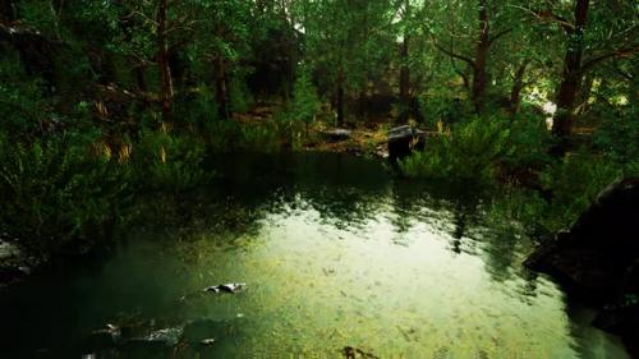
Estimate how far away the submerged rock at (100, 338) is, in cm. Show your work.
Edges: (84, 343), (121, 333)
Actual size ≈ 38.0 cm
Apparent size = √((121 - 84)² + (343 - 333)²) = 38 px
Focal length ≈ 430 px
Distance from the camera = focal length · actual size / apparent size = 430 · 38.0 / 38 = 430.0 cm
